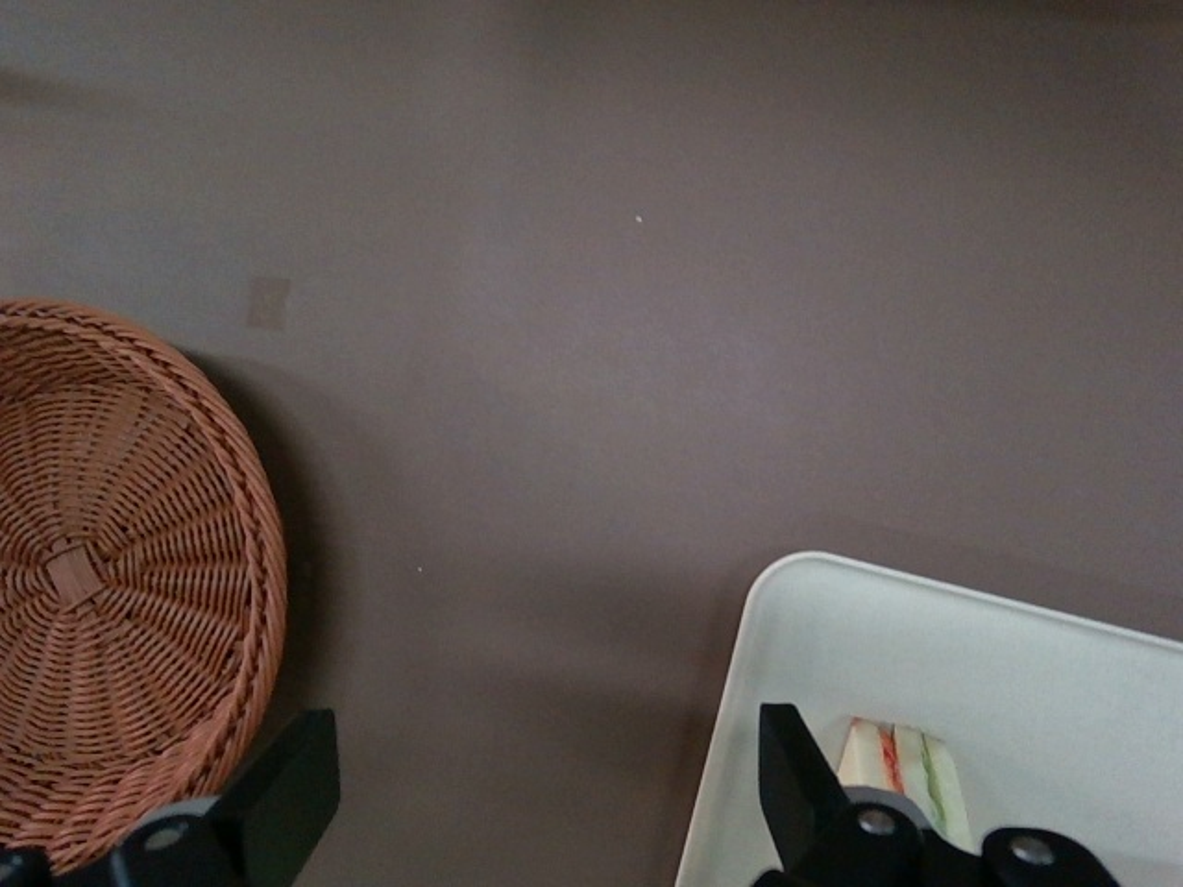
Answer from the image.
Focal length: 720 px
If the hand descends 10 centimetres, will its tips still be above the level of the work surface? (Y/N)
Y.

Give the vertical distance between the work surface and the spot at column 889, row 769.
3.0 centimetres.

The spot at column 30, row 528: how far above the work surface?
1.7 centimetres.

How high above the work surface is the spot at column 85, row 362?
2.8 centimetres.

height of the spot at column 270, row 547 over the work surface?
5.7 centimetres.

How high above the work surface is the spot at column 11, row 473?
1.6 centimetres.

